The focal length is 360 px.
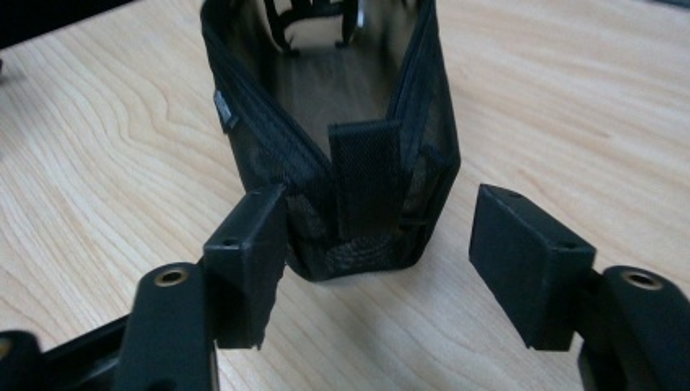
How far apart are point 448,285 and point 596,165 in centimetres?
11.3

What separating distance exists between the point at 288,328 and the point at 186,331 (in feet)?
0.313

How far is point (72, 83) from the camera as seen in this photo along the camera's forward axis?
263mm

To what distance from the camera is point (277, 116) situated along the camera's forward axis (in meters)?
0.093

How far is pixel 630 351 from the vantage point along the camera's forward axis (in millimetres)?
53

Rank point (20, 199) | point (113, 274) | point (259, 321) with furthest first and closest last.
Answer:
1. point (20, 199)
2. point (113, 274)
3. point (259, 321)

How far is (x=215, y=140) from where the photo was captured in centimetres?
21.5

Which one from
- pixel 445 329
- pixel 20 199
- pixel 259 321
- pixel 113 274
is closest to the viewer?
pixel 259 321

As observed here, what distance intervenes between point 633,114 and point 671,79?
0.175 feet

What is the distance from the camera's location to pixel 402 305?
0.146 m

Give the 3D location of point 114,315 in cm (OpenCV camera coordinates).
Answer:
(-9.8, 5.1, 15.0)

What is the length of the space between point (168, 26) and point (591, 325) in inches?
14.28

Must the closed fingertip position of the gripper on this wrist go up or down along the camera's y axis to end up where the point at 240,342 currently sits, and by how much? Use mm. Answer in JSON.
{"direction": "down", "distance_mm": 24}

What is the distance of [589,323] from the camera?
0.220 feet

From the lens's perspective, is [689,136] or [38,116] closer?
[689,136]

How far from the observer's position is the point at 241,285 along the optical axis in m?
0.069

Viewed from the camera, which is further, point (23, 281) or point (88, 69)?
point (88, 69)

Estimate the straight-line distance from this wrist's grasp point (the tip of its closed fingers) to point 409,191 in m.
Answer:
0.017

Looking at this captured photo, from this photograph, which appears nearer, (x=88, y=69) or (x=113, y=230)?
(x=113, y=230)

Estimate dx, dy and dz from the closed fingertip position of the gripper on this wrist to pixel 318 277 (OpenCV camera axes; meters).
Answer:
(-0.020, 0.028, 0.037)

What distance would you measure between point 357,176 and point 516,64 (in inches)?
8.48

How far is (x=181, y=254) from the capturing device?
167mm

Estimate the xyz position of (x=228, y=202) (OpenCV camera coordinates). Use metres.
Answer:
(-0.060, 0.004, 0.185)

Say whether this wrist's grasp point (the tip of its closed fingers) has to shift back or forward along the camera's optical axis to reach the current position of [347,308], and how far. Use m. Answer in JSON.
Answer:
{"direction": "forward", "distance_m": 0.034}

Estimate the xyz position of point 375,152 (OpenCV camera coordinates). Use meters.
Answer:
(0.007, -0.010, 0.084)

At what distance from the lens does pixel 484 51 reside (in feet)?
0.863

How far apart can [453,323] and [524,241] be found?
0.077m
